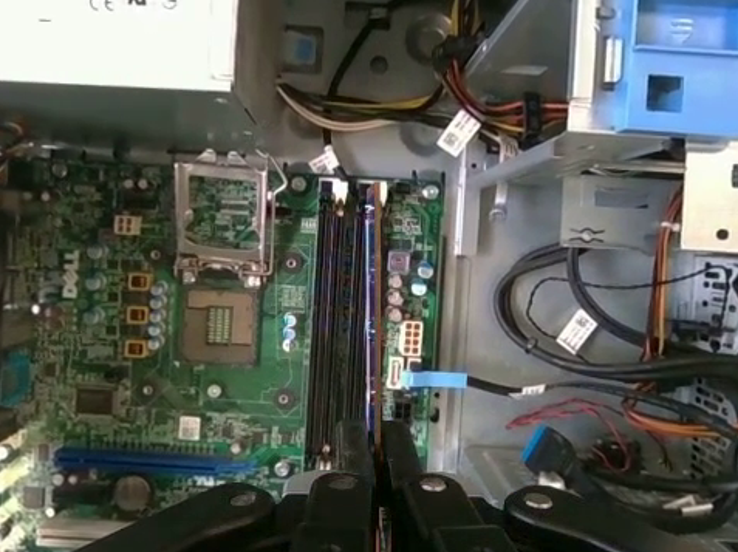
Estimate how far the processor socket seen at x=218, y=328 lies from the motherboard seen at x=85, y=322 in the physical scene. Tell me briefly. About 74 millimetres, straight-line.
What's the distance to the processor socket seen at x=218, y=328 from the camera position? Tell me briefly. 332 millimetres.
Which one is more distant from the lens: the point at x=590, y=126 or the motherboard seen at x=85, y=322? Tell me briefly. Farther: the motherboard seen at x=85, y=322
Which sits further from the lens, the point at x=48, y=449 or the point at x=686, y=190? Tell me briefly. The point at x=48, y=449 is further away.
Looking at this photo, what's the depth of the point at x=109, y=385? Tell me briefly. Around 331 millimetres.
